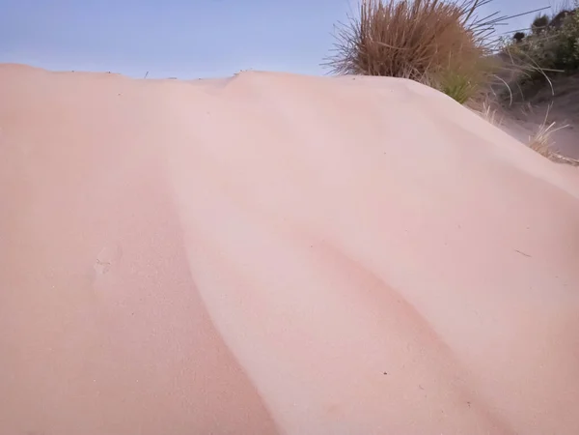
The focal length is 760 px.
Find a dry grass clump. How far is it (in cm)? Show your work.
Position in the image: (547, 142)
Edge pixels: (539, 127), (561, 162)
Apparent size = sqrt((561 - 539)^2 + (162 - 127)^2) = 41 px
Actual size ≈ 24.0 cm
Depth = focal length * actual size / apparent size = 760 * 24.0 / 41 = 444.9 cm
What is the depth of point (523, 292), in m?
2.642
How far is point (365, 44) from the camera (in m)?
4.905
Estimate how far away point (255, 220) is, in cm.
261.2
